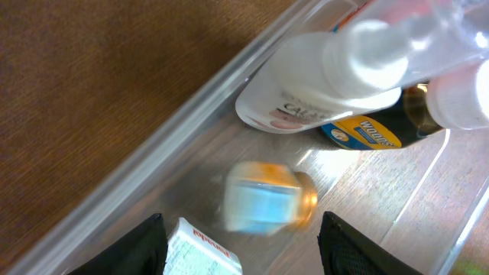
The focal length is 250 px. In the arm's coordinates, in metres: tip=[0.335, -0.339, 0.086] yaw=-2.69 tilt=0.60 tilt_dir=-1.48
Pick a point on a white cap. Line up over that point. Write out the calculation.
White cap: pixel (457, 95)
Where the gripper would land: (214, 195)
Offset right in the image ≈ 0.092 m
Offset up in the image ≈ 0.054 m
Image right, in the arm's axes = (cos(yaw), sin(yaw)) = (cos(-2.69), sin(-2.69)) = (-0.900, -0.436)
Image up, in the arm's axes = (-sin(yaw), cos(yaw)) = (0.436, -0.900)
Move = offset right × image right + offset up × image up = 0.092 × (-0.900, -0.436) + 0.054 × (0.436, -0.900) = (-0.059, -0.089) m
Goal = tip + move = (0.335, -0.339) + (-0.059, -0.089) = (0.276, -0.428) m
Length of the move = √((-0.059)² + (-0.089)²) = 0.107 m
Lined up before the move (within 0.02 m)? 0.107 ≥ 0.02, so no
